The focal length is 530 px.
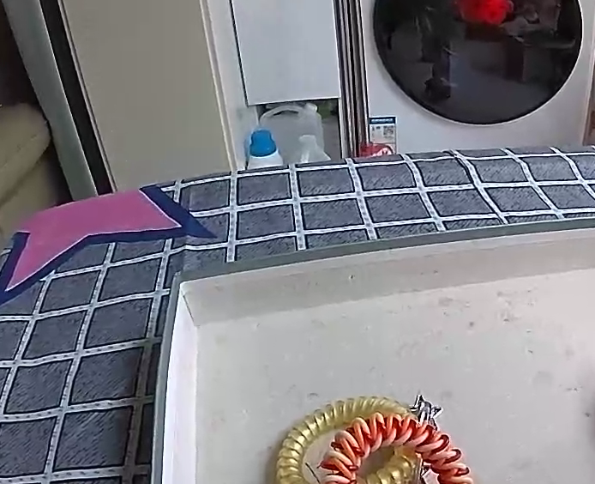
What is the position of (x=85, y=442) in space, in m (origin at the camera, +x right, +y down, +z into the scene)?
(-0.100, 0.089, 0.218)

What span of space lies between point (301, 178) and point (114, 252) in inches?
5.58

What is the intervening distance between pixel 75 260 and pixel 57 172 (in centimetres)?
84.7

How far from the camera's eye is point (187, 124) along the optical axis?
0.987m

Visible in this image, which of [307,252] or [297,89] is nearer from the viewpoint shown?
[307,252]

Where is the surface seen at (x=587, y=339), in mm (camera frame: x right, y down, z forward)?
(144, 43, 231)

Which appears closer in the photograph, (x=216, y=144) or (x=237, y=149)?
(x=216, y=144)

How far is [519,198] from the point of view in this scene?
34.4cm

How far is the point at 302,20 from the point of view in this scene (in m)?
1.159

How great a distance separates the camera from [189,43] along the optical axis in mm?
892

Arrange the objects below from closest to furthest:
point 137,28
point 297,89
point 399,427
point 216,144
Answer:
point 399,427 < point 137,28 < point 216,144 < point 297,89

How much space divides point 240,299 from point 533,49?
114.1 centimetres

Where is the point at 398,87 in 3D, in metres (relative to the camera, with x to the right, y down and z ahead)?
(0.231, -0.368, 1.198)

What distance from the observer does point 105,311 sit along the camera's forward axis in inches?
11.56

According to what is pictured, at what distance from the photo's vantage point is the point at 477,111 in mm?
1214

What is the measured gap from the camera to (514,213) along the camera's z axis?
0.329m

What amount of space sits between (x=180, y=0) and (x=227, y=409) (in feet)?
2.678

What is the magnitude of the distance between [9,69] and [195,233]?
0.920m

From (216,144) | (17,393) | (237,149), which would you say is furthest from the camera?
(237,149)

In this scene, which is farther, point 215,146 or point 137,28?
point 215,146

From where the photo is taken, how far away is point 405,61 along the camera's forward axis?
115.6cm

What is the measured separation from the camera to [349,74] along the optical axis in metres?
1.056

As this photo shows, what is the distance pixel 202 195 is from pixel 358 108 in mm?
827
